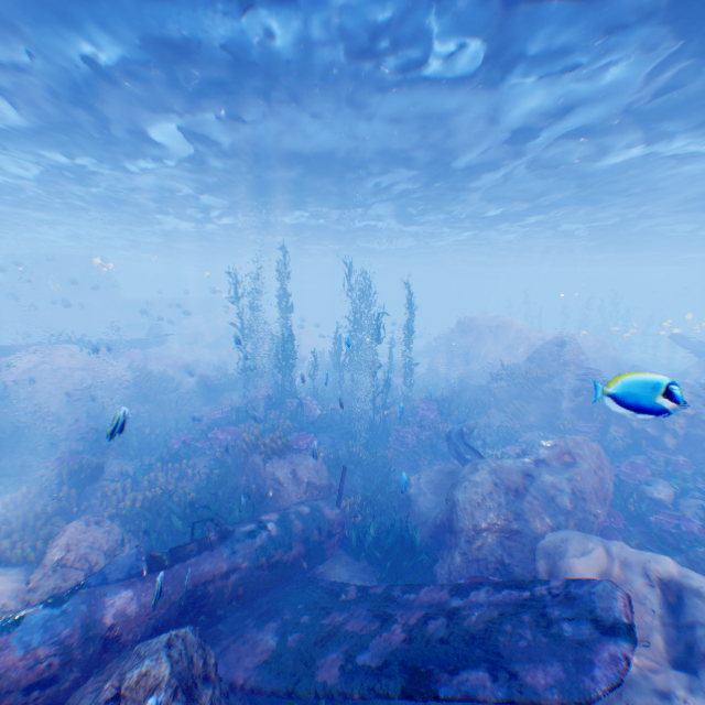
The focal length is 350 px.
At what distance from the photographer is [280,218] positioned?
91.5ft

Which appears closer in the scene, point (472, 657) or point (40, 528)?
point (472, 657)

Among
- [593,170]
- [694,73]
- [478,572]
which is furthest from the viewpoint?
[593,170]

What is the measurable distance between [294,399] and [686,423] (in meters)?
14.9

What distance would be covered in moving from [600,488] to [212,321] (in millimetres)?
37532

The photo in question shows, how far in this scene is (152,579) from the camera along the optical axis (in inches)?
219

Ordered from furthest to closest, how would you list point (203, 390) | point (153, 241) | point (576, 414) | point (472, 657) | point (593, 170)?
point (153, 241)
point (203, 390)
point (593, 170)
point (576, 414)
point (472, 657)

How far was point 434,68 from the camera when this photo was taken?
10.1m

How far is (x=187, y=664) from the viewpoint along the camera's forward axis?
12.7 ft

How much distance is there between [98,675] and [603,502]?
1105cm

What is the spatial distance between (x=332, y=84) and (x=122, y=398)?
54.8 feet

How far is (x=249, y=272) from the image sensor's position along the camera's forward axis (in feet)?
250

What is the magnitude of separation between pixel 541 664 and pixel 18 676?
239 inches

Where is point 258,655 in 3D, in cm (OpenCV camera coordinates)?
(-140, 451, 524)

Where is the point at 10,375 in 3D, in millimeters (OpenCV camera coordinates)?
(-15843, 1046, 16328)

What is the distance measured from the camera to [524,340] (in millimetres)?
25609

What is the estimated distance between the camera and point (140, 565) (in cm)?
557

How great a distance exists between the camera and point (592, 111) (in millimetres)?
12117

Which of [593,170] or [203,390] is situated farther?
[203,390]

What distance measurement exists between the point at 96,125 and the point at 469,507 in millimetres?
18447

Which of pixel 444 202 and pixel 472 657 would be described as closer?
pixel 472 657

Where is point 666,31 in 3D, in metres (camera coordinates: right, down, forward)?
(7.65, -7.81, 8.58)

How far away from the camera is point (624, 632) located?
3.66 m
